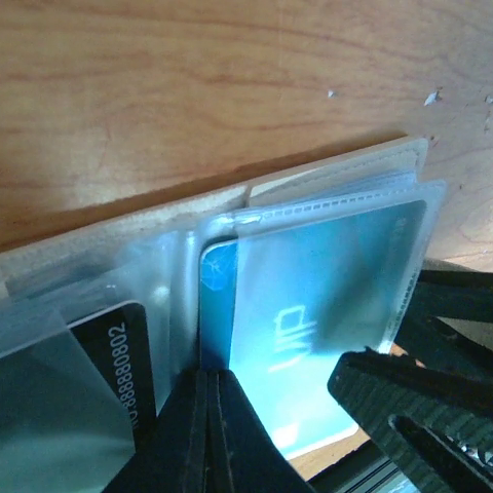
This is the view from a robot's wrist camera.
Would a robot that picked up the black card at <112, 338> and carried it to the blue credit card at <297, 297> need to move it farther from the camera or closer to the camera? farther
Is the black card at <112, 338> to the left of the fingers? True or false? true
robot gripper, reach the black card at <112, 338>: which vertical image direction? up
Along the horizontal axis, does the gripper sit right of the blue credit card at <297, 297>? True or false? false
